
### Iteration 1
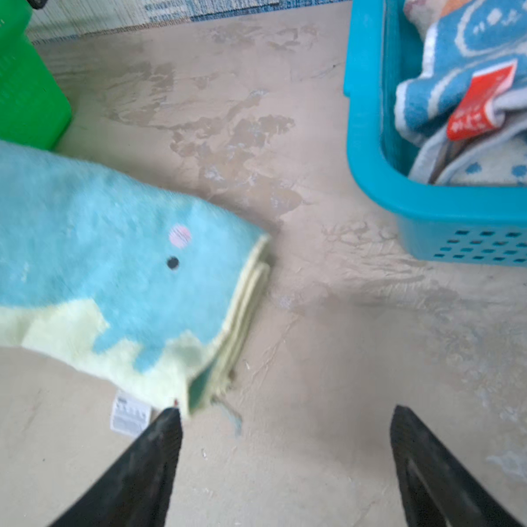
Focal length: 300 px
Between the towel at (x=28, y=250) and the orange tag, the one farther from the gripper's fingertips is the towel.

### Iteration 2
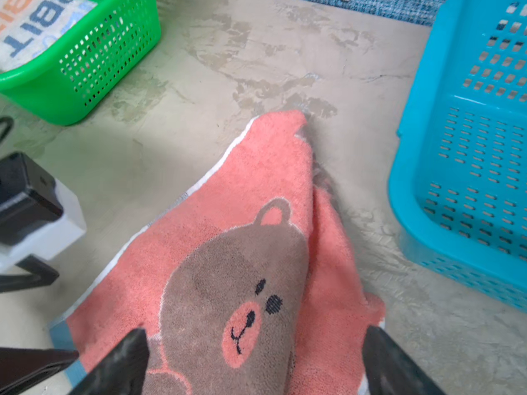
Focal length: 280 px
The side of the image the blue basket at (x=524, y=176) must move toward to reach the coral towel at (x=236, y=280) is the left.
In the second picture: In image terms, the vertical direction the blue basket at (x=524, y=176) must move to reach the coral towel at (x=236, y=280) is down.
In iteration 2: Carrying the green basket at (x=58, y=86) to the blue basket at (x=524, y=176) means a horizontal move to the right in the frame.
